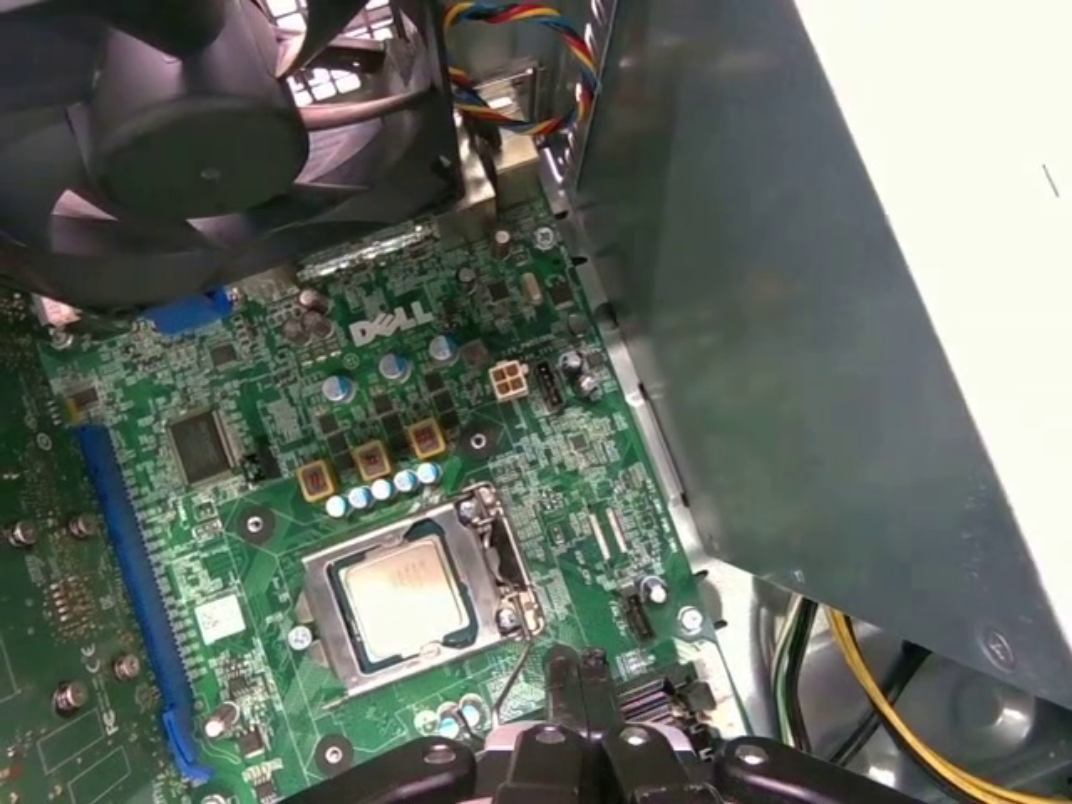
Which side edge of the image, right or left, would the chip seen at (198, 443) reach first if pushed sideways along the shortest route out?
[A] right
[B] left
[B]
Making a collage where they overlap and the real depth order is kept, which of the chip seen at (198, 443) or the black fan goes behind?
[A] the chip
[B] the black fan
[A]
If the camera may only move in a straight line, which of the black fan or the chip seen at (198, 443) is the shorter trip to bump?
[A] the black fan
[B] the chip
[A]
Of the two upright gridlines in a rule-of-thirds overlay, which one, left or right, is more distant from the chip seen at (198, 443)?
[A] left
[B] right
[B]
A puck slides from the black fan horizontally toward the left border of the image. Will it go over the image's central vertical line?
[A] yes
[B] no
[B]
